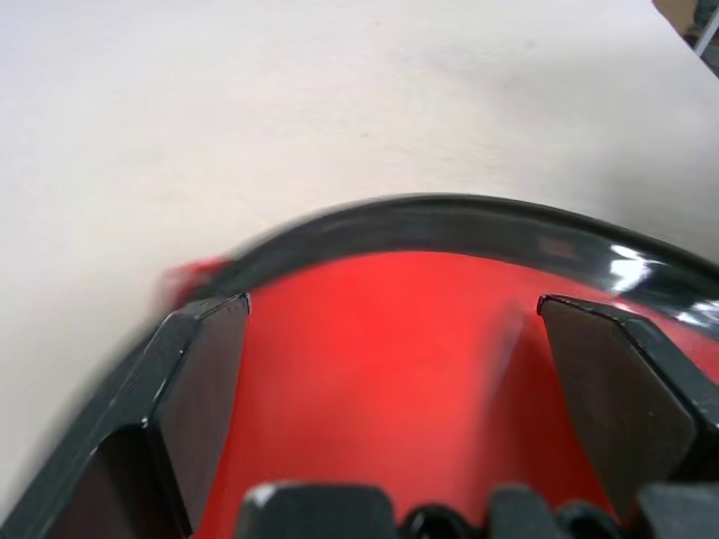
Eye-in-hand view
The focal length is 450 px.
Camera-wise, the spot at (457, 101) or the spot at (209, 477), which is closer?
the spot at (209, 477)
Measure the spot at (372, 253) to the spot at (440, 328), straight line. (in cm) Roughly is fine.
3 cm
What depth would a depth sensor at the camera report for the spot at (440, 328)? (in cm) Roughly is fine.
11 cm
